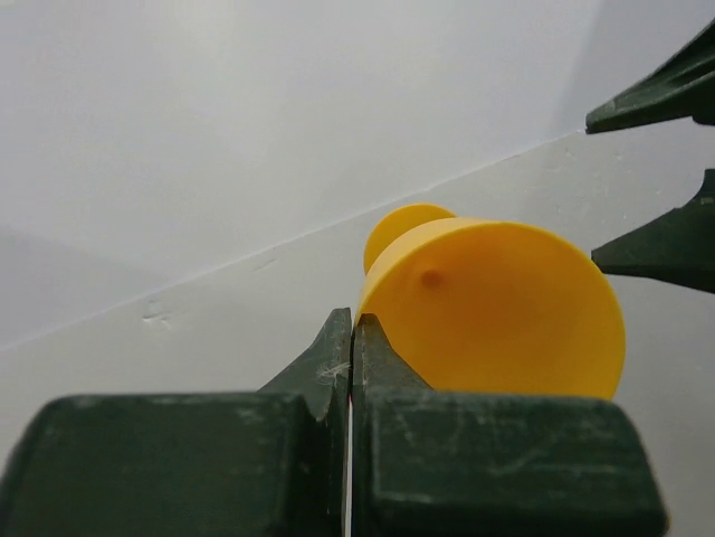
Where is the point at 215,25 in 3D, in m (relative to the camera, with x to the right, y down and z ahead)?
(-0.160, -0.276, 0.487)

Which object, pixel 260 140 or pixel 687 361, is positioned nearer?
pixel 260 140

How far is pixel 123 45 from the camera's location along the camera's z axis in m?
0.446

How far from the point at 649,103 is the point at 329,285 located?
1.121 feet

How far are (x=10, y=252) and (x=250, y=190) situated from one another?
246 mm

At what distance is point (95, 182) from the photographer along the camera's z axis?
45.2 cm

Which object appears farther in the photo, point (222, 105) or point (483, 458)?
point (222, 105)

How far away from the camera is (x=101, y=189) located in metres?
0.453

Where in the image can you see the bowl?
(492, 308)

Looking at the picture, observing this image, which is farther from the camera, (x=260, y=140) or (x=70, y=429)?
(x=260, y=140)

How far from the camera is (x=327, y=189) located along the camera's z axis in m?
0.487

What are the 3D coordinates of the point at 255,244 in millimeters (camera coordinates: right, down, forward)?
(-110, -28, 471)

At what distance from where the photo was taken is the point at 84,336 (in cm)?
43.4

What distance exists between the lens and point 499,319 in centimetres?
16.4

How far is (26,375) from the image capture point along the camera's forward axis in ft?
1.386

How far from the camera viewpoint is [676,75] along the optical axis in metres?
0.192

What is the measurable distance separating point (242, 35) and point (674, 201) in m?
0.555

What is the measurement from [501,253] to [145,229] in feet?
1.343
